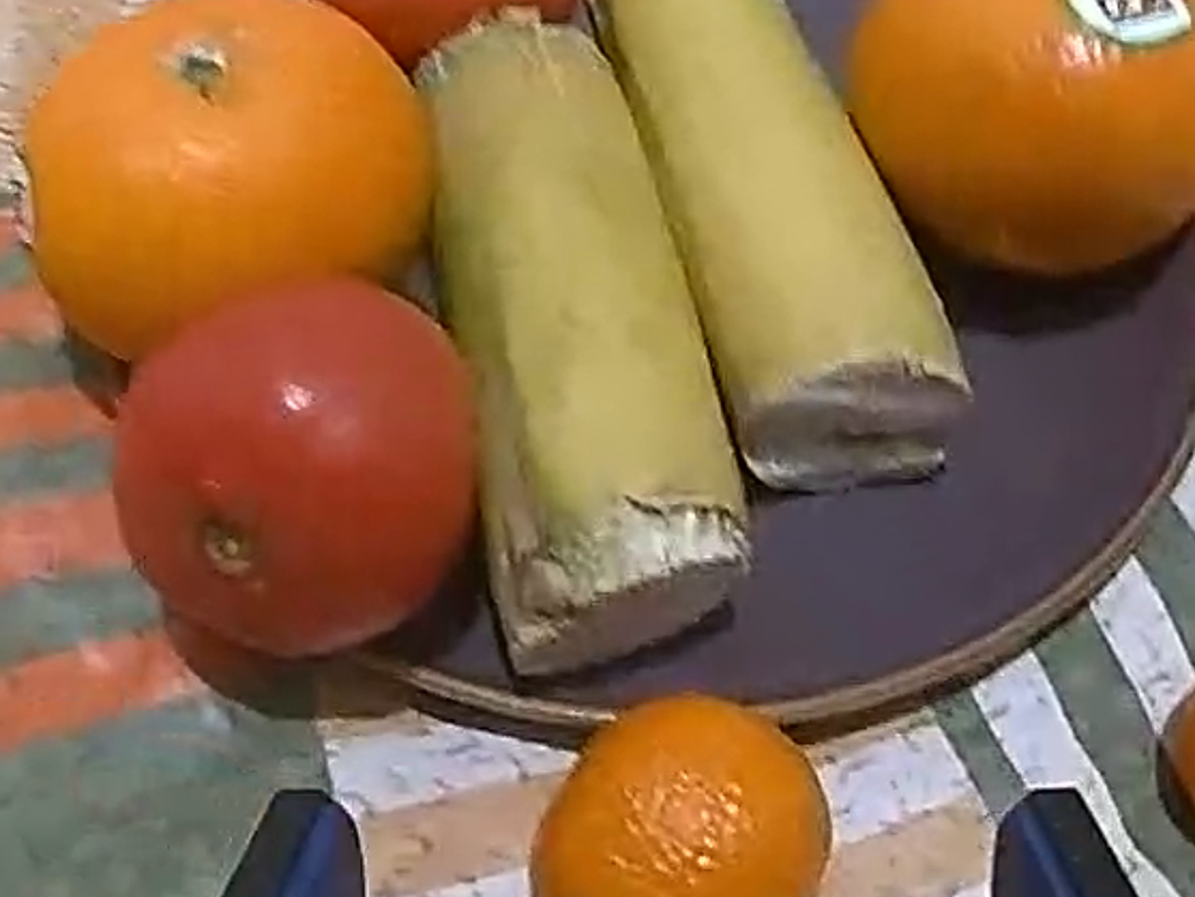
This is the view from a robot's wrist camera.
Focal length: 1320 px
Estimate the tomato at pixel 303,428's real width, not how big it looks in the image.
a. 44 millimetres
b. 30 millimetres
a
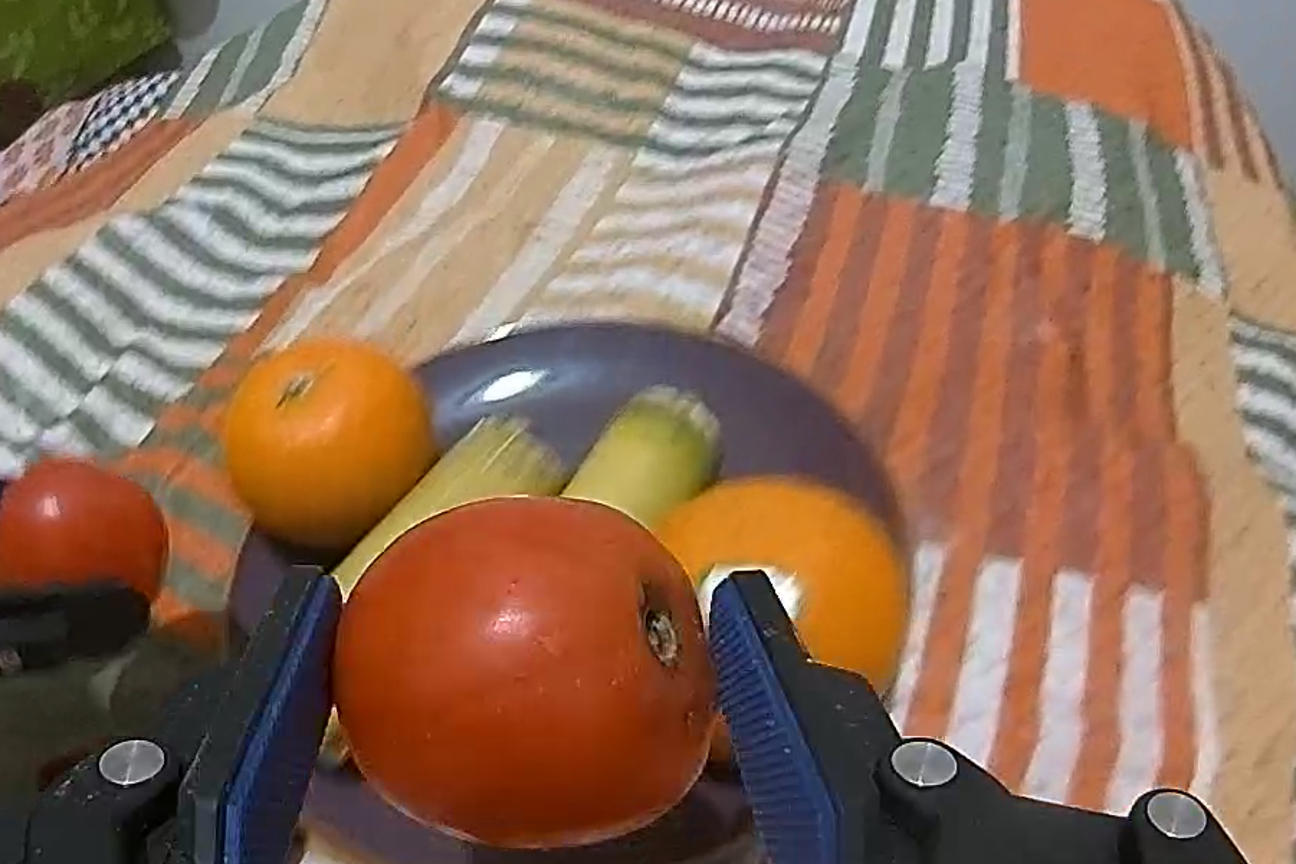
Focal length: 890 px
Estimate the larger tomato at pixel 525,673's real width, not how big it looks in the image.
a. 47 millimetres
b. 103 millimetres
a
